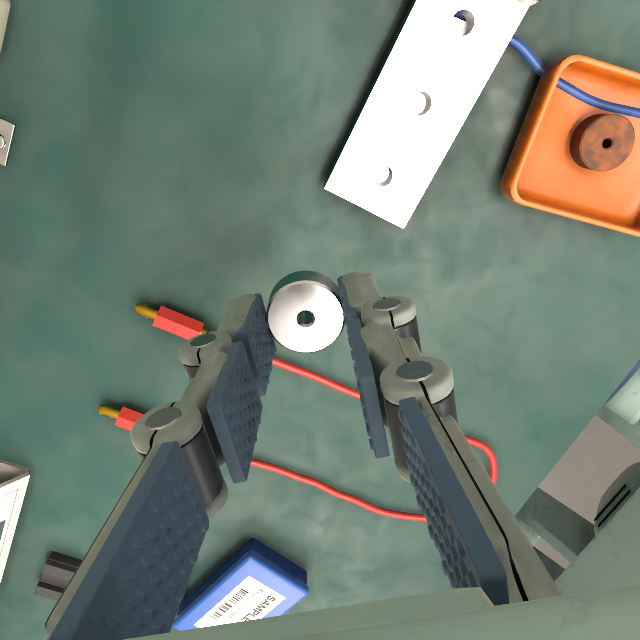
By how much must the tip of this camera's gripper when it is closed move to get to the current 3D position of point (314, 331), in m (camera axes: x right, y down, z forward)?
(0.003, -0.002, 0.017)

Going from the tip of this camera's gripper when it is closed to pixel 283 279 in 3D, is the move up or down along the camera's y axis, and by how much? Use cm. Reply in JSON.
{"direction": "up", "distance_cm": 2.1}

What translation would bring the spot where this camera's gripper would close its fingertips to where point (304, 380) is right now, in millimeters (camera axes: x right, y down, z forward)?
(-5, 34, 172)

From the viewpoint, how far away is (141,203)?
29.5 centimetres

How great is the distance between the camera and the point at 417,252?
30.8 cm

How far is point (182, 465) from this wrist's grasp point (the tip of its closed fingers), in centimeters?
7.2

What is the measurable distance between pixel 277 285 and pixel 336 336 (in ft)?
0.095

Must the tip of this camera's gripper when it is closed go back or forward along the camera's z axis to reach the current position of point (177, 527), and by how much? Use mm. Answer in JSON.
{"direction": "back", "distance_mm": 68}

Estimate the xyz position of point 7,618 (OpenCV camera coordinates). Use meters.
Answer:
(-0.262, 0.250, 0.426)

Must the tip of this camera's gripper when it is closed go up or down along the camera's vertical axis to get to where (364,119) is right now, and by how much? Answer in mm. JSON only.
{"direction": "up", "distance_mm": 110}

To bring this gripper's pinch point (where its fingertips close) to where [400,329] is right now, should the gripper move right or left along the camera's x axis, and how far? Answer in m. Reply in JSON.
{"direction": "right", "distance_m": 0.028}

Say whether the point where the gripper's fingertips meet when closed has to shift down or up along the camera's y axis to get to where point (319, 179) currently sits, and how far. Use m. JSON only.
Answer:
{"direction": "up", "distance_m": 0.087}

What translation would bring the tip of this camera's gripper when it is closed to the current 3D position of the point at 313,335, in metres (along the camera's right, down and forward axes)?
(0.003, 0.000, 0.018)

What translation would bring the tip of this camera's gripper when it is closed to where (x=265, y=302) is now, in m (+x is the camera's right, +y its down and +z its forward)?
(-0.029, -0.017, 0.150)

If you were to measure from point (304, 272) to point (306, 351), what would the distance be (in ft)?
0.097

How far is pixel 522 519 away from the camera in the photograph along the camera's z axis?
667mm

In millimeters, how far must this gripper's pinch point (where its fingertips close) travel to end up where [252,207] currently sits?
150

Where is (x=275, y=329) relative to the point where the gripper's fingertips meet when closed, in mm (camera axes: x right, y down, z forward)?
(-11, -3, 17)

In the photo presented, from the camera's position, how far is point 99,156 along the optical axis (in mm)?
285

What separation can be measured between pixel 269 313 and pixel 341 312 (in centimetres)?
2.6
